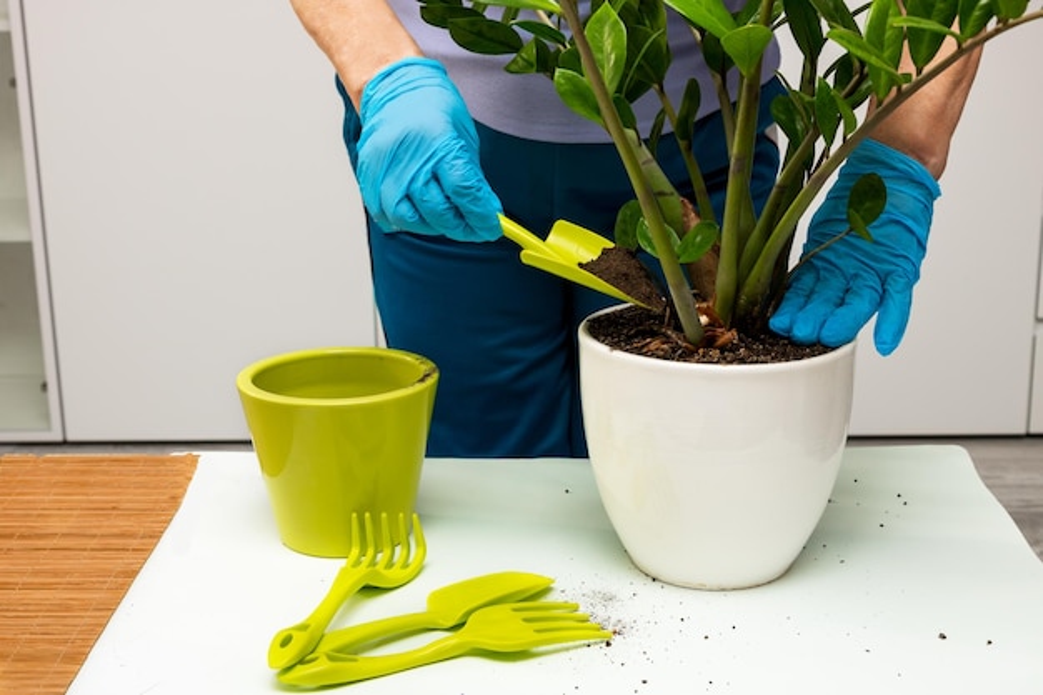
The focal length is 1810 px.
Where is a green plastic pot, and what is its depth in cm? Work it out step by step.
Location: (339, 437)
Endpoints: (297, 550), (370, 347)
Span in the image = sqrt((370 - 297)^2 + (550 - 347)^2) = 216 px
Real span: about 15.1 cm
Depth = focal length * real span / span in the image = 1810 * 15.1 / 216 = 126.5 cm
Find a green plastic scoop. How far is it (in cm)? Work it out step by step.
Location: (440, 609)
Endpoints: (315, 650), (552, 579)
Span in the image = sqrt((552 - 315)^2 + (650 - 579)^2) = 247 px
Real span: about 16.2 cm
Depth = focal length * real span / span in the image = 1810 * 16.2 / 247 = 118.7 cm
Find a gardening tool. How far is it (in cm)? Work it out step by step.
Location: (460, 642)
Endpoints: (280, 679), (610, 632)
Span in the image = sqrt((610 - 280)^2 + (679 - 632)^2) = 333 px
Real span: about 21.2 cm
Depth = focal length * real span / span in the image = 1810 * 21.2 / 333 = 115.2 cm
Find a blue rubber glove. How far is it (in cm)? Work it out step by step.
Location: (860, 260)
Endpoints: (822, 342), (908, 157)
Span in the image = sqrt((908 - 822)^2 + (342 - 157)^2) = 204 px
Real span: about 14.9 cm
Depth = focal length * real span / span in the image = 1810 * 14.9 / 204 = 132.2 cm
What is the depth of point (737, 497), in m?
1.201
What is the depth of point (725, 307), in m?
1.247
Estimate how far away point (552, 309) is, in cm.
161.1
